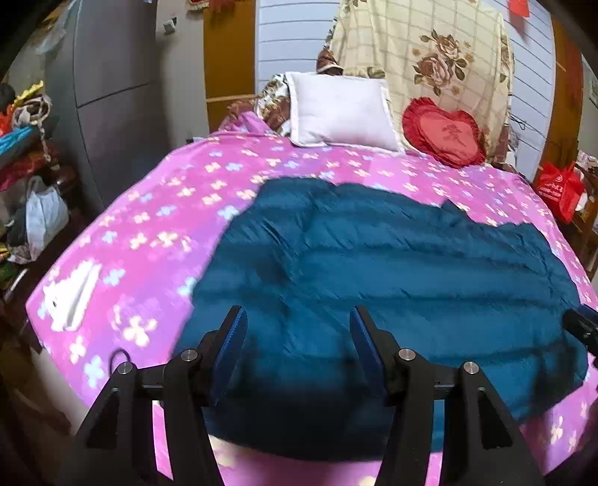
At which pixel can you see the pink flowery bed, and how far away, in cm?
(157, 224), 37.2 cm

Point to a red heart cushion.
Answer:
[445,131]

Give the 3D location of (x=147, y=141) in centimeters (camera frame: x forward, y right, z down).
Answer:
(98.3, -86.1, -62.0)

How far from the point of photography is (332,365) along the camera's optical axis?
5.67 inches

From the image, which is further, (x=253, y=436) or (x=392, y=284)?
(x=392, y=284)

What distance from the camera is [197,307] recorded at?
0.154 metres

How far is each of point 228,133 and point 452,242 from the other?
0.812m

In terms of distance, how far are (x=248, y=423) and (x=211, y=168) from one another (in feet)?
1.849

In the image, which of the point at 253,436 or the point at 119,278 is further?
the point at 119,278

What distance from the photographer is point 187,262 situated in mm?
304

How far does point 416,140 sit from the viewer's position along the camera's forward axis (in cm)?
84.8

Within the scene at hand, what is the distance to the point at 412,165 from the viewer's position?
2.092 ft

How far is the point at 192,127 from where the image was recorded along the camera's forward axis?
50.31 inches

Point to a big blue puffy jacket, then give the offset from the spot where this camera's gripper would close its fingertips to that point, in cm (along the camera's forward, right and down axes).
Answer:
(392, 269), offset (5.4, 8.0, -1.9)

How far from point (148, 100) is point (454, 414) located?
1.479 meters

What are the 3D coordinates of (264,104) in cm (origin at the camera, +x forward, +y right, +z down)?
(83.4, -14.8, -62.7)

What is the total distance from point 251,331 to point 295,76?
939mm

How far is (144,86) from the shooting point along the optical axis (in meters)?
0.770

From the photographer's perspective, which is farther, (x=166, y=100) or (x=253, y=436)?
(x=166, y=100)

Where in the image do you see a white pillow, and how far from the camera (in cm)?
(340, 110), 68.6 cm

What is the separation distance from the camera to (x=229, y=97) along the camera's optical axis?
1065 millimetres
